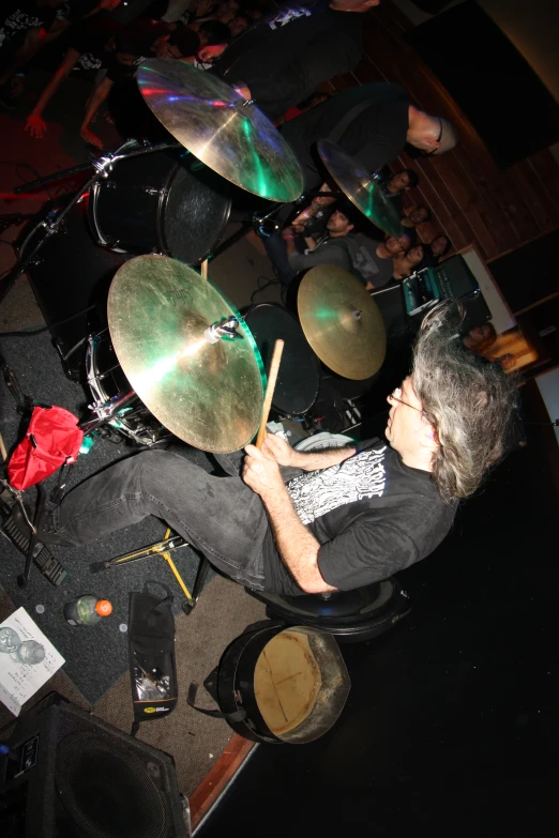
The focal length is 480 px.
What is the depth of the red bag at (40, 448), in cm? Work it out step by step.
Edges: (62, 407), (20, 491)
Actual size ≈ 32.5 cm
Size in the image = sqrt((62 - 20)^2 + (491 - 407)^2) = 94 px
Distance from the camera = focal length * actual size / size in the image = 480 * 32.5 / 94 = 166.0 cm
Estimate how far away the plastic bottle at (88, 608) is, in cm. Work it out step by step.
Edges: (63, 610), (112, 610)
Actual size ≈ 21.1 cm
Size in the image = 112 - 63 = 49 px
Distance from the camera = focal length * actual size / size in the image = 480 * 21.1 / 49 = 206.7 cm
